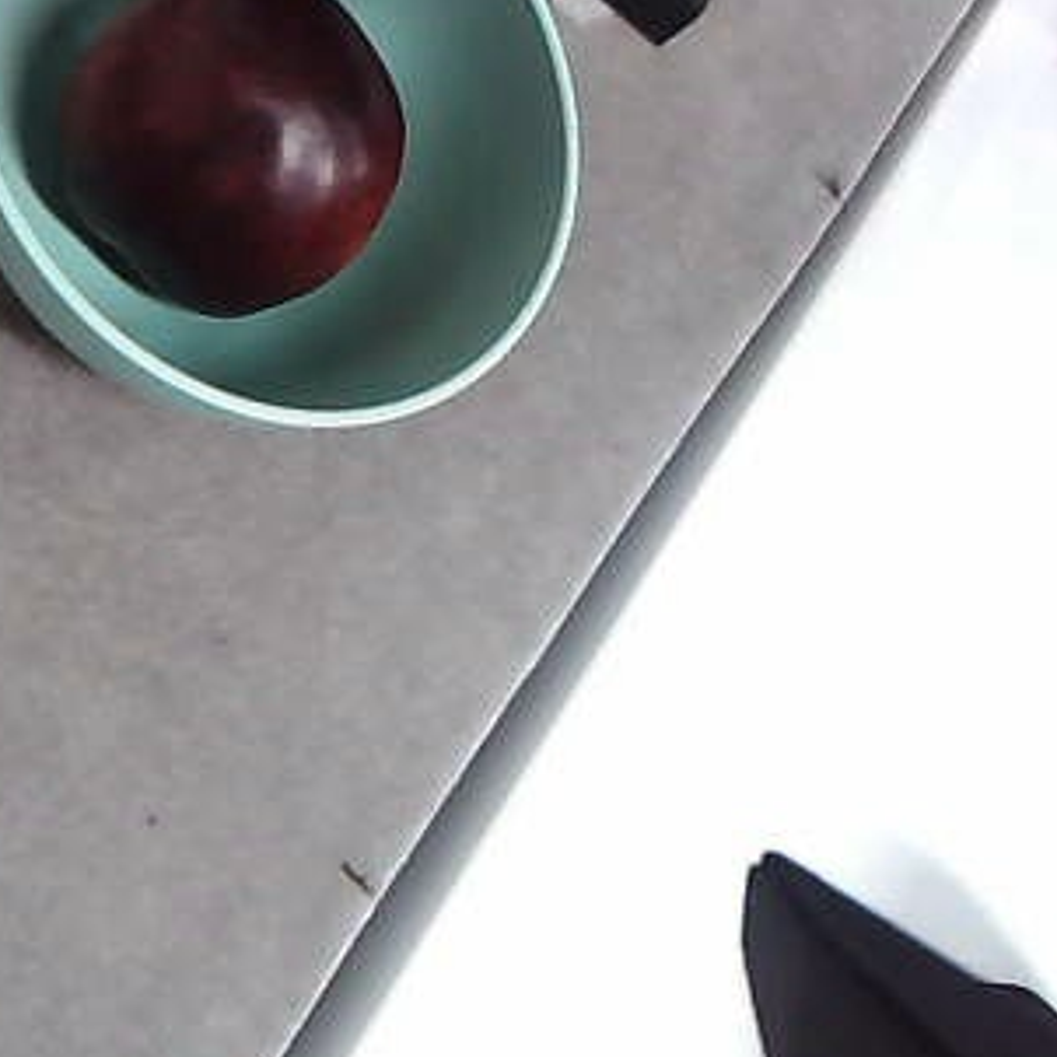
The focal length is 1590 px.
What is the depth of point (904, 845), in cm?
38.5
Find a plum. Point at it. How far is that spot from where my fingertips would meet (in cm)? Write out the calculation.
Where the fingertips would meet: pixel (322, 905), depth: about 12.3 cm
Plum: pixel (232, 138), depth: about 27.1 cm
Ahead = object depth - fingertip depth = 27.1 - 12.3 = 14.8 cm
Right of the fingertips: about -1.4 cm
Down from the fingertips: about -9.6 cm
Total distance = sqrt(ahead^2 + right^2 + down^2) = sqrt(14.8^2 + (-1.4)^2 + (-9.6)^2) = 17.7 cm
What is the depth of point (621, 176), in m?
0.381
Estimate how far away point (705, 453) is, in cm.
38.2
